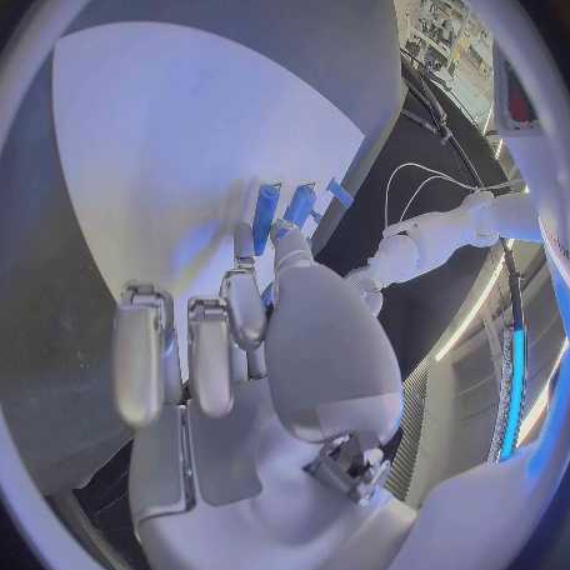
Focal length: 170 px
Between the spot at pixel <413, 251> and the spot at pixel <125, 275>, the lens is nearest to the spot at pixel <125, 275>.
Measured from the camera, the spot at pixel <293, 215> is 158 millimetres away.
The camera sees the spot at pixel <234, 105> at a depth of 66 millimetres.
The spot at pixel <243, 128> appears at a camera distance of 80 millimetres.
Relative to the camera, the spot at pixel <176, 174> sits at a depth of 67 millimetres.
